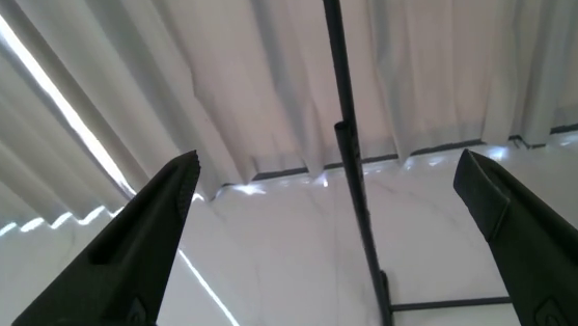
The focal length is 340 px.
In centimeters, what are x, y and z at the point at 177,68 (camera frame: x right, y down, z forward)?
(-42.0, -36.0, 129.9)

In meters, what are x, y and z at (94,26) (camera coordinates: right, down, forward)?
(-0.648, -0.456, 1.150)

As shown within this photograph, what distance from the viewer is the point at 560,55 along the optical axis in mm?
1105

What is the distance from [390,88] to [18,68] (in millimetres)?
1416

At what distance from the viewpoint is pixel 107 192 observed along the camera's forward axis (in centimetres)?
167.8

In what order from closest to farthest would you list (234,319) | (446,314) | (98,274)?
(98,274) < (446,314) < (234,319)

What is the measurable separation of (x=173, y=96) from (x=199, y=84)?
0.12m

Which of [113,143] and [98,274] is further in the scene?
[113,143]

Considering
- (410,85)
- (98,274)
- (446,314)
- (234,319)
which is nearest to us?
(98,274)

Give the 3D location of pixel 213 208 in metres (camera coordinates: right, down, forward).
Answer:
(-0.349, 0.211, 1.573)

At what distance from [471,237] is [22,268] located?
6.393ft

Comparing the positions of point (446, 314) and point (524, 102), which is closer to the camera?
point (446, 314)

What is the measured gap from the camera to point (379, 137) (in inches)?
58.34

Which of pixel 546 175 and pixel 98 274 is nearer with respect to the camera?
pixel 98 274

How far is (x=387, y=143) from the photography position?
58.57 inches

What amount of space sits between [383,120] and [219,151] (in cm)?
73.7

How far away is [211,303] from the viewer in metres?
1.19

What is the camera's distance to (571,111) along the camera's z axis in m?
1.30

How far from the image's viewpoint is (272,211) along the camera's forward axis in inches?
57.55

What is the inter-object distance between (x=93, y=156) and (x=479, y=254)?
1598 millimetres

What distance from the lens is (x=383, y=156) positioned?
1.52 m

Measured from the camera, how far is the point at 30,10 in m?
1.15

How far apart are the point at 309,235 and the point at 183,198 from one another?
1163mm
